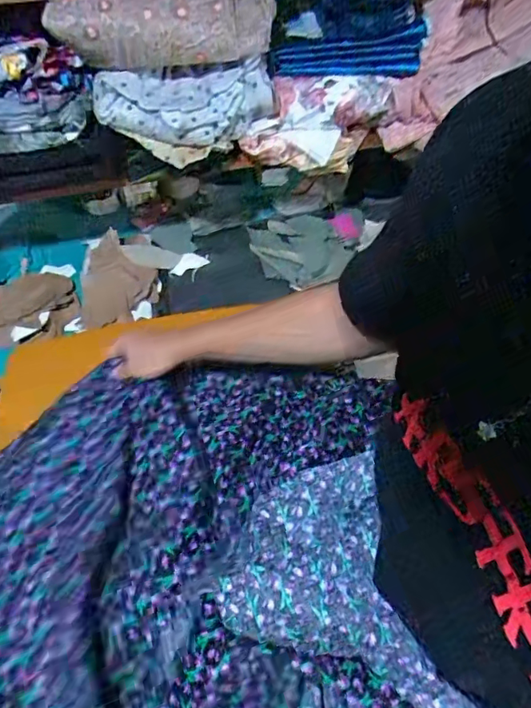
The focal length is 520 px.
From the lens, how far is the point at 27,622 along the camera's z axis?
0.51 meters

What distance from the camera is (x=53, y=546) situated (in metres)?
0.55

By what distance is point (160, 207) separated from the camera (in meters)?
1.00

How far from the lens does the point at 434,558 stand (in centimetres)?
48.5

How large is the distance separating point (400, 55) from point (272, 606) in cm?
63.2

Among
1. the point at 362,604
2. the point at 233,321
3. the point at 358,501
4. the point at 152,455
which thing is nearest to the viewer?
the point at 362,604

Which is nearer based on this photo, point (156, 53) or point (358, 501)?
point (358, 501)

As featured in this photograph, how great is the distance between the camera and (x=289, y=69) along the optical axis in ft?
2.04

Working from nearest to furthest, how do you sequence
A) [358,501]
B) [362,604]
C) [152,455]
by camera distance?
[362,604] < [358,501] < [152,455]

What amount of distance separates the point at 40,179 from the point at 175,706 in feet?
2.02

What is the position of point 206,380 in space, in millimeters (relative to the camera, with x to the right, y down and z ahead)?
(-79, 36, 696)

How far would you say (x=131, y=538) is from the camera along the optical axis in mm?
574

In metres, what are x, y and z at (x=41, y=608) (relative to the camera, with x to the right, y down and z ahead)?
(-0.224, 0.255, 0.519)

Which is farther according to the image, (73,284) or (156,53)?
(73,284)

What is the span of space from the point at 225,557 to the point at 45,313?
0.54m

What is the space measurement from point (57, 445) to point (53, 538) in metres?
0.11

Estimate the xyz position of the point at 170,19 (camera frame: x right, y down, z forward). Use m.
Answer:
(-0.098, -0.344, 0.534)

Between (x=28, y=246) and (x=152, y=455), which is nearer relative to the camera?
(x=152, y=455)

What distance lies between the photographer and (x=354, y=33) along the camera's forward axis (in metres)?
0.63

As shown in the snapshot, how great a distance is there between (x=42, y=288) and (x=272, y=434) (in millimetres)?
551

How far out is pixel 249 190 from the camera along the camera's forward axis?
1.02 m

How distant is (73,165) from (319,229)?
0.45 m

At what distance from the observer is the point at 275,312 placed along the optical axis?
0.53 m
